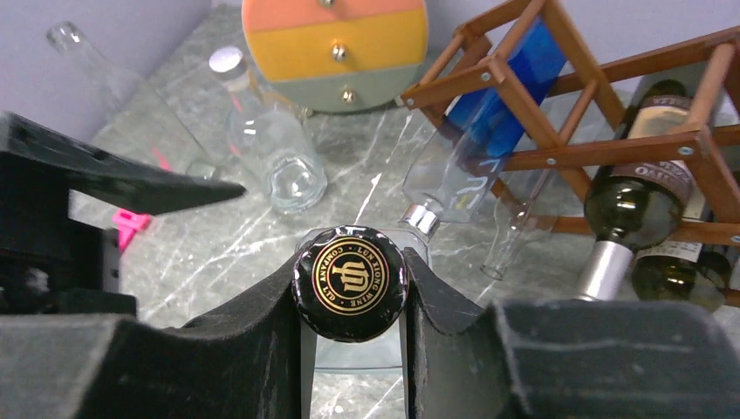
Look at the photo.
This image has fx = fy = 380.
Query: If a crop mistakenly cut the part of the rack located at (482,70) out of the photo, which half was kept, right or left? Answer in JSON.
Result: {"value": "left"}
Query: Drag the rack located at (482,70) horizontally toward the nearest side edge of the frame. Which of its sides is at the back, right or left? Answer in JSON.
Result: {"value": "left"}
